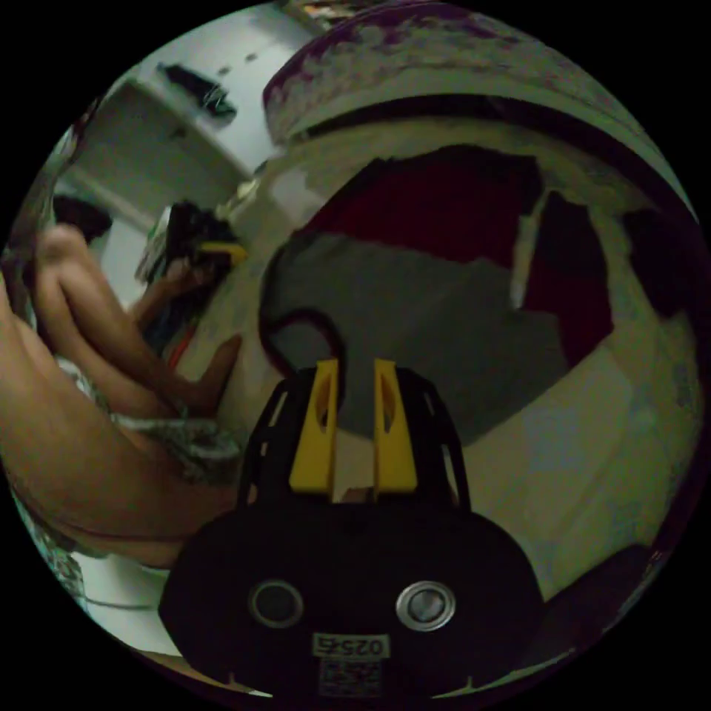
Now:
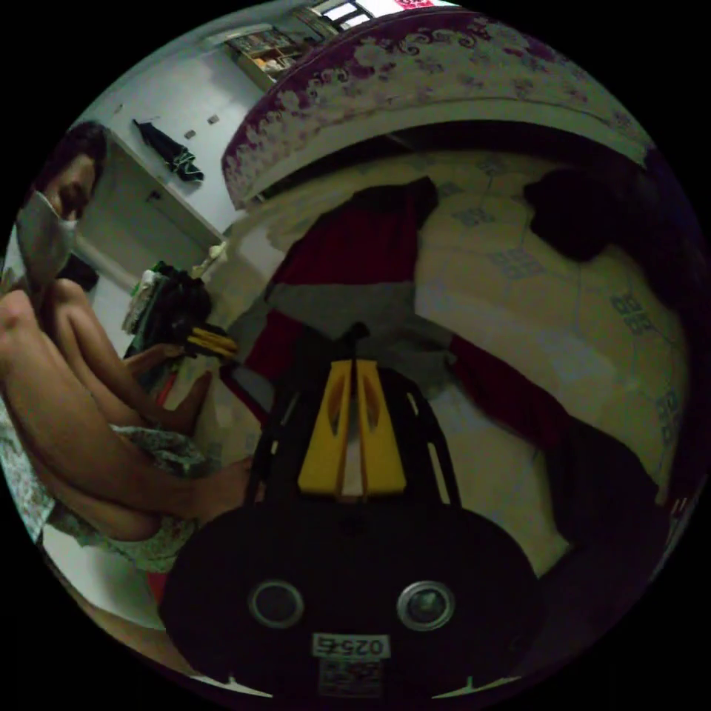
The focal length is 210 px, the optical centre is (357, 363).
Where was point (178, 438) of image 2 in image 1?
[207, 426]
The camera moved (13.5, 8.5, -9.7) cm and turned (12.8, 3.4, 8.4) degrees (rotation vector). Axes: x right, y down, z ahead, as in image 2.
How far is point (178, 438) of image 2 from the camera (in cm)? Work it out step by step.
Same point in image 1: (207, 426)
Lens distortion: too large to triangulate
Depth ≈ 43.8 cm
